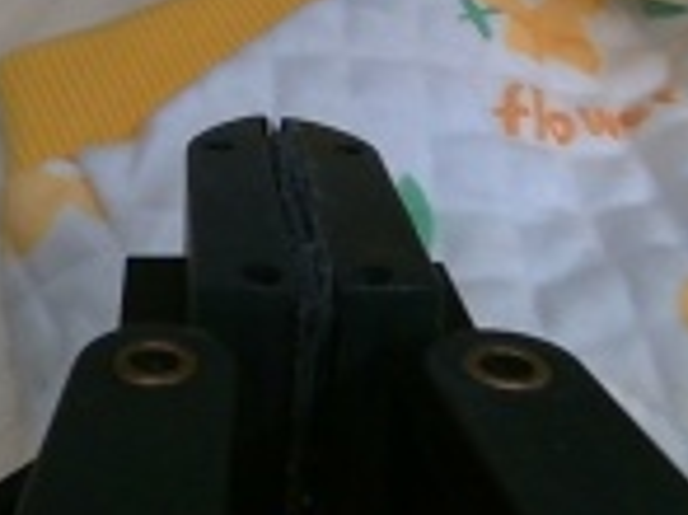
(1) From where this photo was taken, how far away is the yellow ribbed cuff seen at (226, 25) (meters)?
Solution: approx. 0.153m
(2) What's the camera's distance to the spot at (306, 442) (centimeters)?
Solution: approx. 8.3cm
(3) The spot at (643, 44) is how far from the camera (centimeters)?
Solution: approx. 15.8cm
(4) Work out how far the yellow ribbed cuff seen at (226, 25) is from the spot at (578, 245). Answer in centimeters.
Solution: approx. 6.0cm
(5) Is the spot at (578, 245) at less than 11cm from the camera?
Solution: no
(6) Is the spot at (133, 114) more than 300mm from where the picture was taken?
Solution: no
